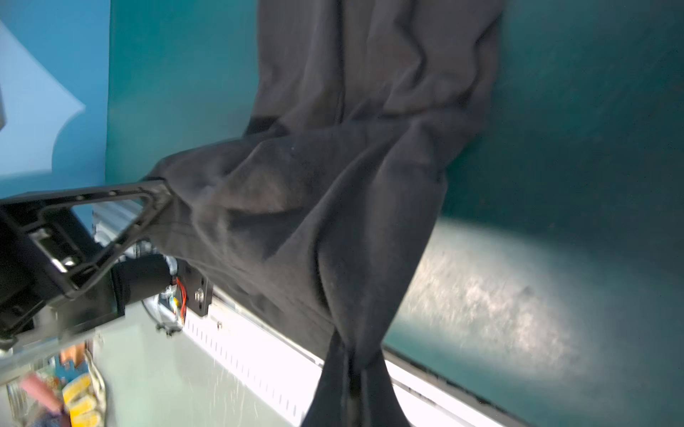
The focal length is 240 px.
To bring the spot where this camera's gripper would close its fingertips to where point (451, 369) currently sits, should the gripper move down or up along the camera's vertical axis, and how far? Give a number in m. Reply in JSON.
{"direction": "down", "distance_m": 0.076}

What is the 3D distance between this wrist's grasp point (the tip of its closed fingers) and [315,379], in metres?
0.21

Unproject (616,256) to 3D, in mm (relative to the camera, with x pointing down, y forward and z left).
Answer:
(30, 148, -170)

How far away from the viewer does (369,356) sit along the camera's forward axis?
7.6 centimetres

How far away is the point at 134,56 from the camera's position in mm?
406

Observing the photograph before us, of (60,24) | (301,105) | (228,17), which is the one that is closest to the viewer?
(301,105)

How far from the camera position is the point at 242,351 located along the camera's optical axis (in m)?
0.31

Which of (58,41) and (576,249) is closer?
(576,249)

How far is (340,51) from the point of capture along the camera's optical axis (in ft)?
0.68

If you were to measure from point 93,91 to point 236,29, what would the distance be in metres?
0.38

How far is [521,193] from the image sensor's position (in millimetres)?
170

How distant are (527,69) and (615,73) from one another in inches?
1.78

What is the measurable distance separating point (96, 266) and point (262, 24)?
0.784 feet

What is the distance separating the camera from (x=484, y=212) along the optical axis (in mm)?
180

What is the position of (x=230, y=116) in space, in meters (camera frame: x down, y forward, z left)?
(-0.103, 0.302, 0.140)

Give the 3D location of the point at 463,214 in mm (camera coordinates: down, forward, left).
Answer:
(8, 187, -94)

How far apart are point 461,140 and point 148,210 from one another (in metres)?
0.24

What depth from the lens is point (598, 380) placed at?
0.508 feet

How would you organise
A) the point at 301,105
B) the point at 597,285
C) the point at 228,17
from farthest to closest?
the point at 228,17 > the point at 301,105 > the point at 597,285

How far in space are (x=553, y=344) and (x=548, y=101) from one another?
156mm

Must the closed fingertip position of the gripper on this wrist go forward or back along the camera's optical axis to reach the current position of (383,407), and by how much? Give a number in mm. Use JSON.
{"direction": "back", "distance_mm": 34}

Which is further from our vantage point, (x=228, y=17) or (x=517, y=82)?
(x=228, y=17)

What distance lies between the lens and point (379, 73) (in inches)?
7.62

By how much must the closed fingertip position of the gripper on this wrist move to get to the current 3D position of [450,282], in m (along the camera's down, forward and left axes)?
(0.009, 0.099, -0.089)

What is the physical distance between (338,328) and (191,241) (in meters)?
0.14

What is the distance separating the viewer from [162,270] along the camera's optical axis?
1.097 feet

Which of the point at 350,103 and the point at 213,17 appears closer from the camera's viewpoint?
the point at 350,103
